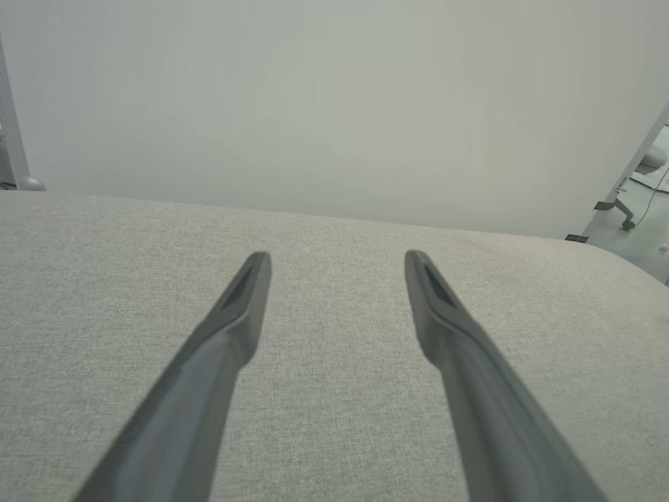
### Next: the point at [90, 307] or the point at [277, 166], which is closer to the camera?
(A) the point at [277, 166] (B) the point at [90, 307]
(B) the point at [90, 307]

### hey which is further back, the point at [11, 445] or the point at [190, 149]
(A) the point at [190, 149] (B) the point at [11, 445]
(A) the point at [190, 149]

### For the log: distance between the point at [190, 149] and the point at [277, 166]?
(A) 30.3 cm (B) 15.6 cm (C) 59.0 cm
(B) 15.6 cm

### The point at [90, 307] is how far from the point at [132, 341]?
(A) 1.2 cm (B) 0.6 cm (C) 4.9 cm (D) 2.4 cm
(C) 4.9 cm

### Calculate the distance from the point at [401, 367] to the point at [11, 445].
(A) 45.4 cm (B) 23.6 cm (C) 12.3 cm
(B) 23.6 cm

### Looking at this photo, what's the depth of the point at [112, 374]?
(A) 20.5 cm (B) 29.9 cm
(A) 20.5 cm

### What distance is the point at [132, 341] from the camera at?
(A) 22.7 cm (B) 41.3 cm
(A) 22.7 cm

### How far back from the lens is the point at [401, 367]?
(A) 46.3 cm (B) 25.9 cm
(B) 25.9 cm

